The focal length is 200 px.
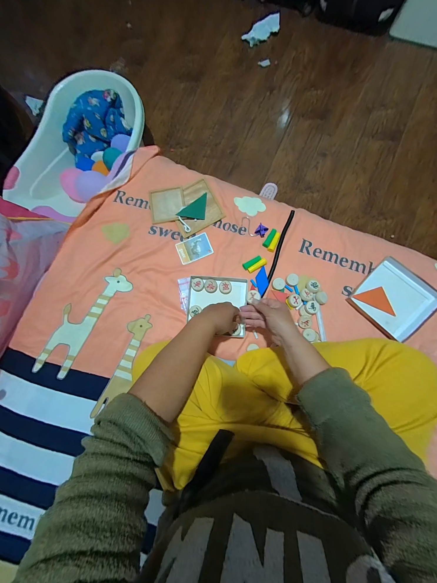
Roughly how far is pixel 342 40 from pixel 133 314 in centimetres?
198.0

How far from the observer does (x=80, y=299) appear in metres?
0.578

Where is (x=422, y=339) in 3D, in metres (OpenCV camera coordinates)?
(0.534, 0.125, 0.526)

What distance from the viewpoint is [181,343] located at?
0.352 metres

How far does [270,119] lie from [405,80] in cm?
82.7

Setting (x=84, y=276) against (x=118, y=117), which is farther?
(x=118, y=117)

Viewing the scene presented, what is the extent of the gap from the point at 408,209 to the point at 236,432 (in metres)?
1.378

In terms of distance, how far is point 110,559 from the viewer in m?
0.173

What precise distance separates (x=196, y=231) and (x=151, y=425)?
505mm

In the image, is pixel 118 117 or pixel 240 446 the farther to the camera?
pixel 118 117

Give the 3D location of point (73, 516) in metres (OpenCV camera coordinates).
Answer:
(-0.134, 0.209, 0.186)

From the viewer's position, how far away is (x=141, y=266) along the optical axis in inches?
23.84

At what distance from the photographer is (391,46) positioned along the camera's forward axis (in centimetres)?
118.8

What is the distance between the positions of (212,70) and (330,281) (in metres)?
1.555

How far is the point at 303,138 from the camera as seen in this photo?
1.150 m

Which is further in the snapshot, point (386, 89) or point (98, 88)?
point (386, 89)

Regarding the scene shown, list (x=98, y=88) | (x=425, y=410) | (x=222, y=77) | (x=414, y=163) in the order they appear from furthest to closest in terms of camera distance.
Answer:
(x=222, y=77) → (x=414, y=163) → (x=98, y=88) → (x=425, y=410)

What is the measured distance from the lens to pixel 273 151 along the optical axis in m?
1.149

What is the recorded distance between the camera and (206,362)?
0.401 m

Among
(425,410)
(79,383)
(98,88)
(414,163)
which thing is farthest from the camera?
(414,163)

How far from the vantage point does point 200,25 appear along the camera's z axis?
130.3 centimetres

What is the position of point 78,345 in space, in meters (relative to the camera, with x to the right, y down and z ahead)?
(-0.395, 0.152, 0.567)

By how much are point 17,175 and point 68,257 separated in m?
0.723
